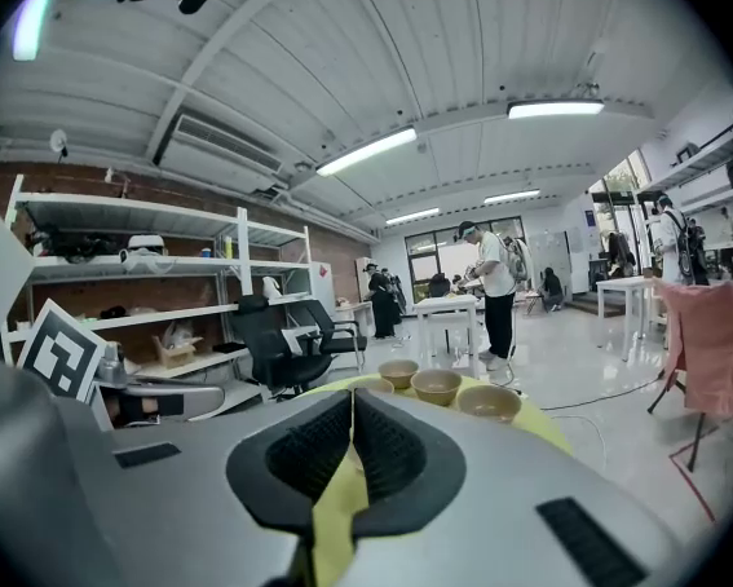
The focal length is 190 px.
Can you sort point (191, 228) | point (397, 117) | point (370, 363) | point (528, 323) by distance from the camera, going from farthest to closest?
point (528, 323), point (370, 363), point (397, 117), point (191, 228)

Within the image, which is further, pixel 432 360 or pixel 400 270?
pixel 400 270

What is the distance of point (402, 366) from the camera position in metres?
0.56

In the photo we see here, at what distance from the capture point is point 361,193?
362.8 cm

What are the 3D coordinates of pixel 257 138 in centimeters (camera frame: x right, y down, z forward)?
(-124.1, -180.4, 174.4)

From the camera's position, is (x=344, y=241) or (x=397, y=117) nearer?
(x=397, y=117)

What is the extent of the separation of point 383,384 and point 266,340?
1.50 m

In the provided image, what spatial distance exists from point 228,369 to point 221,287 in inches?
38.12

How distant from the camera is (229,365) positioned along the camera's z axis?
1944 millimetres

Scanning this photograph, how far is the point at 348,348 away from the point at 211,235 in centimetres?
204.3

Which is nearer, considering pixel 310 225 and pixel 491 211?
pixel 310 225

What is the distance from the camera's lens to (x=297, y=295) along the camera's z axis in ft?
7.65

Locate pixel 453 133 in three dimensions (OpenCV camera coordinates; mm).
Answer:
(1183, -2131, 2101)

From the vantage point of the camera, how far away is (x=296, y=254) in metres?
3.24

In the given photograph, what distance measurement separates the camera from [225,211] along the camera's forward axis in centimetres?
212.7

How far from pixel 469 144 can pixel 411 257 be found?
326.0cm

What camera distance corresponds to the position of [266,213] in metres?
2.75

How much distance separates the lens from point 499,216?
433.4 centimetres

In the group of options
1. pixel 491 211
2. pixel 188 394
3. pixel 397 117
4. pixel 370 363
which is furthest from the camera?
pixel 491 211

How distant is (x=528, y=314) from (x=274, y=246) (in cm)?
514.8

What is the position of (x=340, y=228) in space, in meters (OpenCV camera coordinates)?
(-0.573, -1.472, 4.273)

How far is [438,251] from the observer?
5016 millimetres

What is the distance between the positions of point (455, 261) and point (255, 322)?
4.78 meters
